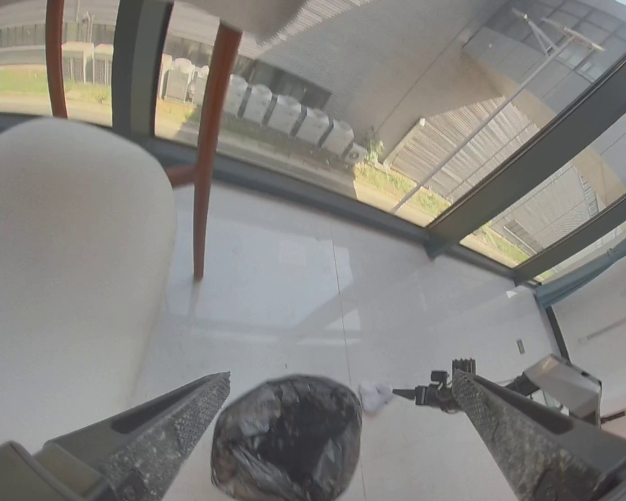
Which of the two, the spot at pixel (463, 119) or the spot at pixel (324, 468), is further from the camera? -> The spot at pixel (463, 119).
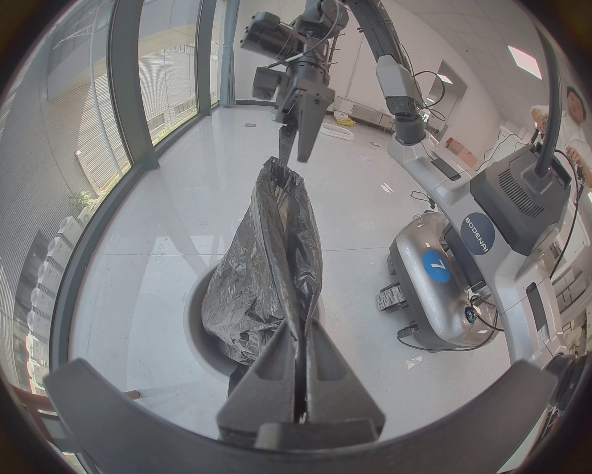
Which of the two, the spot at pixel (367, 290) or the spot at pixel (388, 170), is further from the camera? -> The spot at pixel (388, 170).
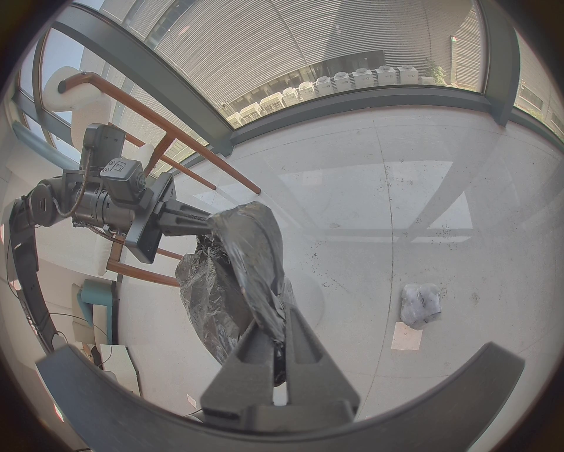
Which of the two, the spot at pixel (381, 136) or the spot at pixel (320, 332), is further from the camera? -> The spot at pixel (381, 136).
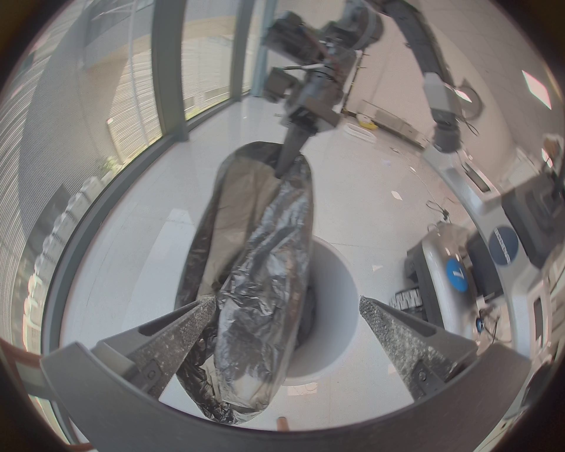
Which of the two, the spot at pixel (373, 174) or the spot at pixel (167, 293), is further from the camera? -> The spot at pixel (373, 174).
